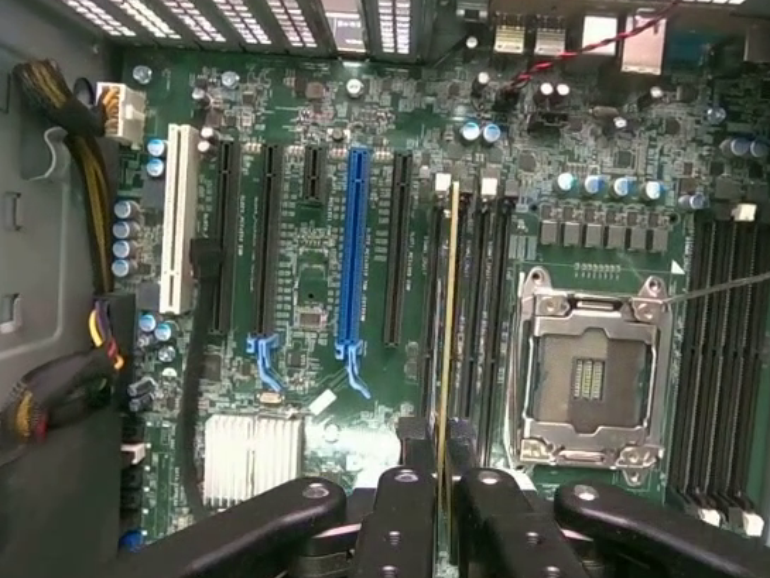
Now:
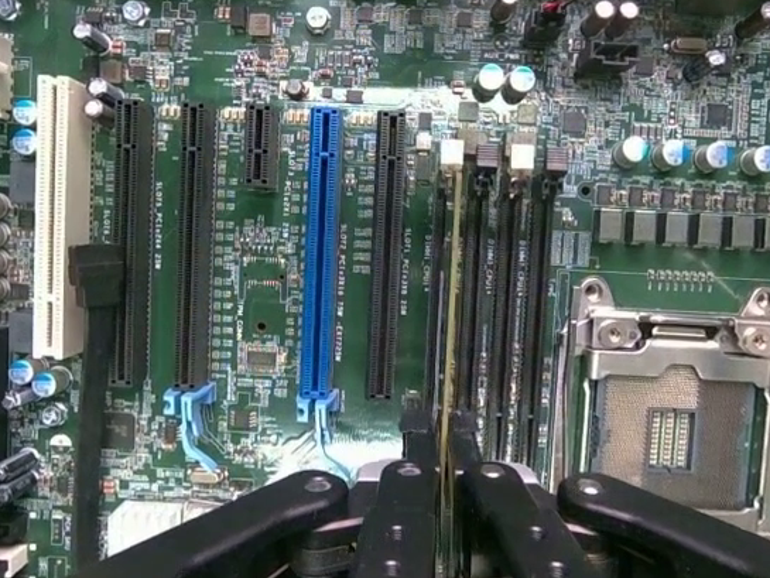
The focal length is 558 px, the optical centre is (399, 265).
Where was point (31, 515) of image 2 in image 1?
[148, 423]
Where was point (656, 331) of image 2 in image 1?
[579, 304]
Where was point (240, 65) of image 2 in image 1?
[300, 117]
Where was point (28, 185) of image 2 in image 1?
[155, 196]
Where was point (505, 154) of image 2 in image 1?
[478, 184]
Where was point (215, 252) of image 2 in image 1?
[280, 244]
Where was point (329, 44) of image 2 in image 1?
[362, 104]
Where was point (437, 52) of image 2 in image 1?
[435, 112]
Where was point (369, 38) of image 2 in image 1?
[389, 101]
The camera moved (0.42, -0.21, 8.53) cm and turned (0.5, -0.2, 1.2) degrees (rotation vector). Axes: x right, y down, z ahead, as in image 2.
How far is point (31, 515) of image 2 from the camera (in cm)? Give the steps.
In image 1: (148, 423)
Lens distortion: small
With the camera's turn undone = (148, 423) rotated by (-0.5, 0.2, -1.2) degrees = (153, 433)
Disparity in x = 153 - 31 = 122 px
Pixels from centre = 153 - 399 = -246 px
Depth = (focal length · move right - pixels from centre · move ahead) / disparity = (558 · 0.42 - (-246) · 8.53) / 122 = (234.36 - (-2098.38)) / 122 = 2332.74 / 122 = 19.1 cm
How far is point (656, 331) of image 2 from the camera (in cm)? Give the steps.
In image 1: (579, 304)
Lens distortion: small
With the camera's turn undone = (579, 304) rotated by (-0.5, 0.2, -1.2) degrees = (582, 305)
Disparity in x = 582 - 656 = -74 px
Pixels from centre = 582 - 399 = 183 px
Depth = (focal length · move right - pixels from centre · move ahead) / disparity = (558 · 0.42 - 183 · 8.53) / (-74) = (234.36 - 1560.99) / (-74) = -1326.63 / (-74) = 17.9 cm
